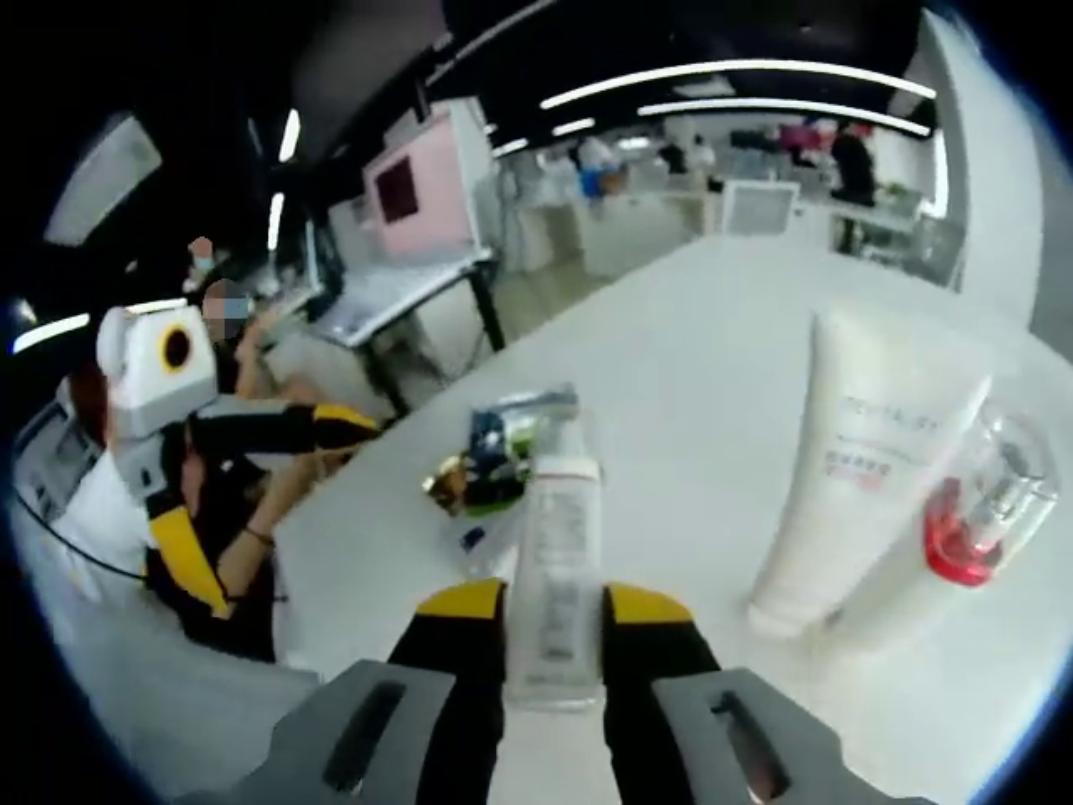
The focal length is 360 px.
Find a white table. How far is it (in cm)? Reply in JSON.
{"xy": [706, 337], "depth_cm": 42.2}
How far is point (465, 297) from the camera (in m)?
1.65
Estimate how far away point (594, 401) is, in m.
0.37
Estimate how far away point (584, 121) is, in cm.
296.2
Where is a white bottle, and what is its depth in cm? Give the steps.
Pixel: (557, 545)
Edges: (518, 550), (601, 550)
Apparent size = 601 - 518 = 83 px
True size ~ 2.6 cm
Distance = focal length * true size / apparent size = 360 * 2.6 / 83 = 11.3 cm
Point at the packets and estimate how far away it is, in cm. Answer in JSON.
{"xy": [487, 467], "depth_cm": 31.8}
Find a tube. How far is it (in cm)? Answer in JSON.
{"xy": [862, 462], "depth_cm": 7.4}
